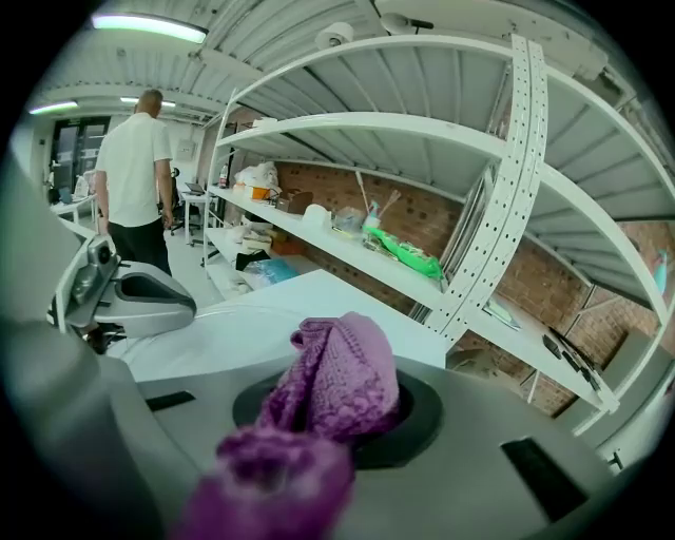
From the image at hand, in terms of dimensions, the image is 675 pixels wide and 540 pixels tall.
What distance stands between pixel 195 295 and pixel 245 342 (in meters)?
1.762

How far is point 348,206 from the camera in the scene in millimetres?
1176

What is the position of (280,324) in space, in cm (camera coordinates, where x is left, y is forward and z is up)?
(7.9, 19.4, -6.9)

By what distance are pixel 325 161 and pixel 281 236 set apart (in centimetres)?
76.2

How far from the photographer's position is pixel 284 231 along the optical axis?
154.9 cm

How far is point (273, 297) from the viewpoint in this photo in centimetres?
23.4

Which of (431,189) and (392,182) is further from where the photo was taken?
(392,182)

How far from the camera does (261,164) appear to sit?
3.806ft

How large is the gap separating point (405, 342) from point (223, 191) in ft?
4.580

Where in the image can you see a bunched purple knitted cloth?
(343, 380)

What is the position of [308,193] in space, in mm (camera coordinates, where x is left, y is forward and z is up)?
(166, 760, 399)

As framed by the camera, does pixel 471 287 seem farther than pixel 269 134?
No

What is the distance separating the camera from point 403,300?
3.611ft

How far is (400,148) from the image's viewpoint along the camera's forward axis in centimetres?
53.0

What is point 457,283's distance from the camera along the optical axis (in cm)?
34.0

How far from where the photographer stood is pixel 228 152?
121.8 centimetres

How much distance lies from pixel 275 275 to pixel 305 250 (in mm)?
634

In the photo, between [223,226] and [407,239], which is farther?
[223,226]
